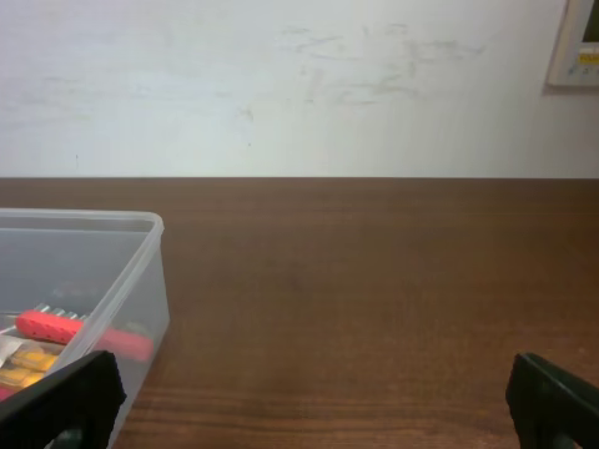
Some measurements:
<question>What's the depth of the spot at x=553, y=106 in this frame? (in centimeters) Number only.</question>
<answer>56.5</answer>
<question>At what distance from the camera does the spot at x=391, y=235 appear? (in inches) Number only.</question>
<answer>18.7</answer>
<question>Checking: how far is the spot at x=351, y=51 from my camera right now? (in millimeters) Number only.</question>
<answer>540</answer>
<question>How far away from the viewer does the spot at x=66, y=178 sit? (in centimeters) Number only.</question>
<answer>62.7</answer>
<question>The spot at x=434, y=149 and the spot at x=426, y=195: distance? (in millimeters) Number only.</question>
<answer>83</answer>
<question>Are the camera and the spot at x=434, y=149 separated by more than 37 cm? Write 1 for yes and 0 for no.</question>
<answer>1</answer>
